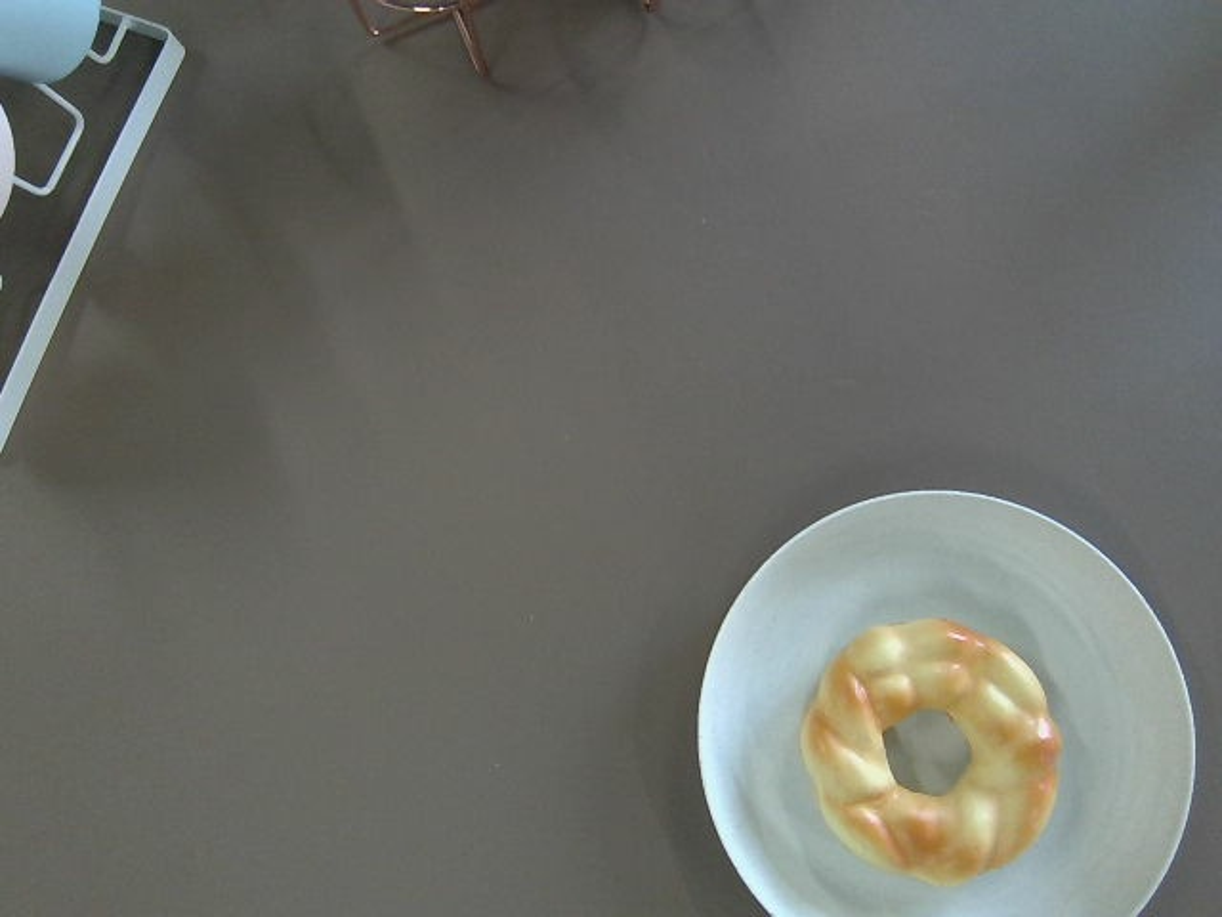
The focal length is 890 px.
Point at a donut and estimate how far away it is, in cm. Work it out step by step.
Position in the image: (930, 663)
Edges: (817, 793), (1047, 706)
Apparent size = sqrt((1047 - 817)**2 + (793 - 706)**2) = 246 px
Actual size ~ 9.7 cm
Depth = focal length * actual size / apparent size = 890 * 9.7 / 246 = 35.1 cm
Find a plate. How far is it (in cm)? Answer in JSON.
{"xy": [982, 562], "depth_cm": 37.5}
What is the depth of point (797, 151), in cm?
42.8
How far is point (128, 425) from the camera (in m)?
0.421
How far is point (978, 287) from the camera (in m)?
0.413
